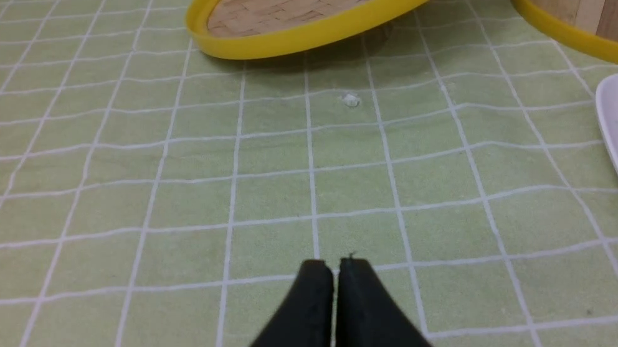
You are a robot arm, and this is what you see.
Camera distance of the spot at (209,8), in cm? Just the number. 48.7
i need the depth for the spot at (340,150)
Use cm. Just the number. 35.3
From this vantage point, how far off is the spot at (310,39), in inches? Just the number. 14.0
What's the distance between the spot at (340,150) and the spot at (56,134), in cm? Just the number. 19.7
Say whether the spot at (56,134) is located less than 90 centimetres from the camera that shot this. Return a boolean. True
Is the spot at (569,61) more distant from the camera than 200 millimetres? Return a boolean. True
